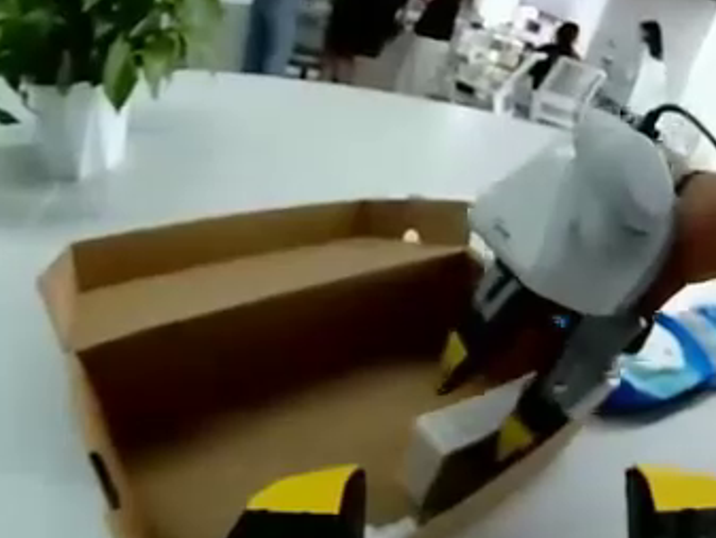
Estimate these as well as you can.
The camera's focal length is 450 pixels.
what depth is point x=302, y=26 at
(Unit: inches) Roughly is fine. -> The camera is 106 in from point x=302, y=26.
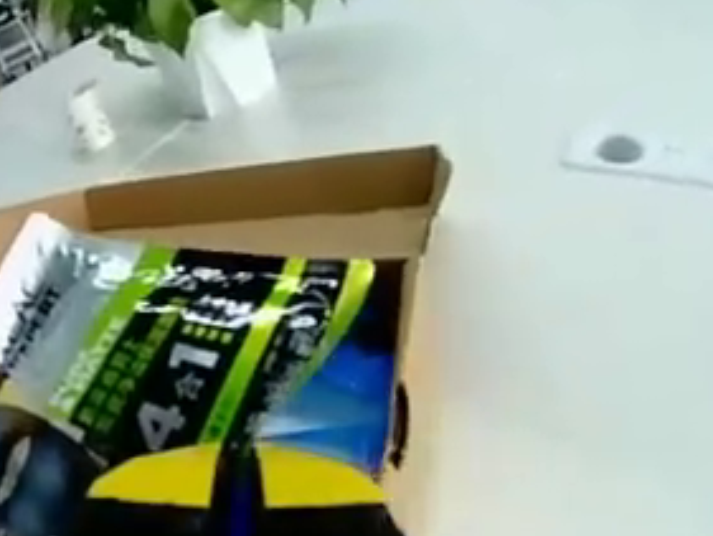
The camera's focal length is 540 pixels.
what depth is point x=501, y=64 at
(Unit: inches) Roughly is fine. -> The camera is 21 in from point x=501, y=64.
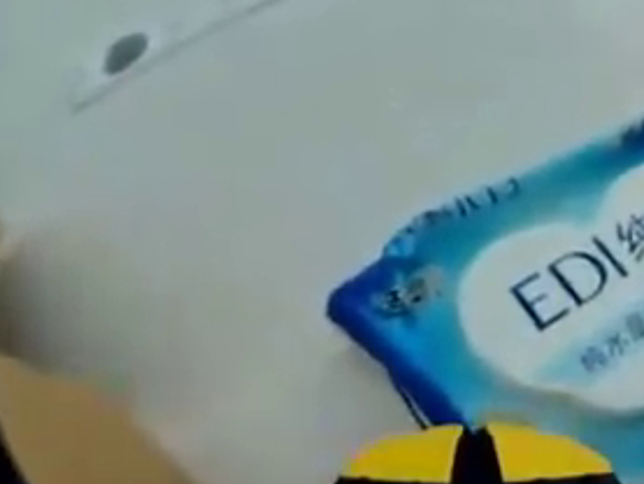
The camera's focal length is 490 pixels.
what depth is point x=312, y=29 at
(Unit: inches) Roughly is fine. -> The camera is 11 in from point x=312, y=29.
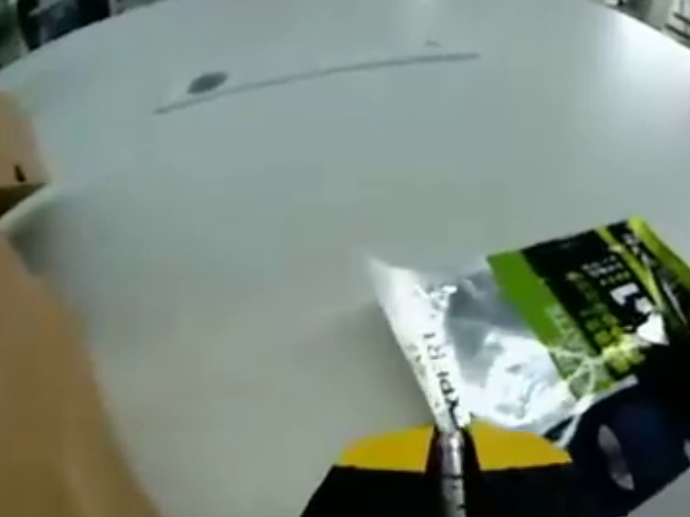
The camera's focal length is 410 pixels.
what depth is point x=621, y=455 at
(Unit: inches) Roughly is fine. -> The camera is 4 in from point x=621, y=455.
